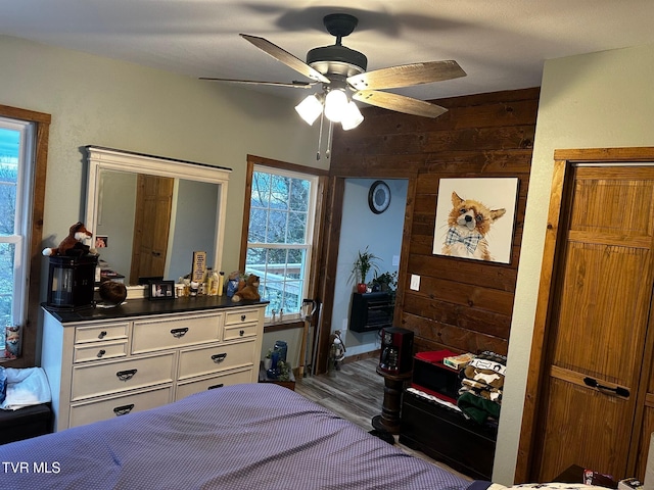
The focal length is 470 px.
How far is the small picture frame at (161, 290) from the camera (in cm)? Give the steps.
Edge pixels: (148, 289), (175, 289)
Physical size ≈ 19.6 cm
Size in the image = 175 - 148 = 27 px
Depth = focal length * physical size / size in the image = 470 * 19.6 / 27 = 341.2 cm
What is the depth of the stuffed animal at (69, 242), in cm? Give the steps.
Edge pixels: (44, 256), (83, 223)
Physical size ≈ 31.3 cm
Size in the image = sqrt((83 - 44)^2 + (256 - 223)^2) = 51 px
Depth = focal length * physical size / size in the image = 470 * 31.3 / 51 = 288.5 cm
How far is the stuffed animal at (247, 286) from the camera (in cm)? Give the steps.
Edge pixels: (232, 297), (260, 297)
Physical size ≈ 22.1 cm
Size in the image = 260 - 232 = 28 px
Depth = focal length * physical size / size in the image = 470 * 22.1 / 28 = 371.0 cm
